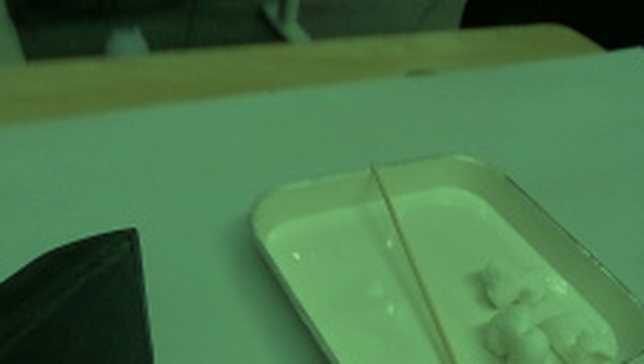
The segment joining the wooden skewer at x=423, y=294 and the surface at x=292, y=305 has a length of 6.2 centimeters.
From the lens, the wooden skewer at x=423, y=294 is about 28.4 centimeters away.
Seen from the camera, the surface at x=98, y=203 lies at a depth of 30.7 centimeters.
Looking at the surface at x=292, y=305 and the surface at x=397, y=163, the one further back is the surface at x=397, y=163.
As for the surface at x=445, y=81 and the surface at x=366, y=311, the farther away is the surface at x=445, y=81.
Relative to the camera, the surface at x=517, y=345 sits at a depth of 25.0 centimeters.
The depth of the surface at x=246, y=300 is 27.1 centimeters.
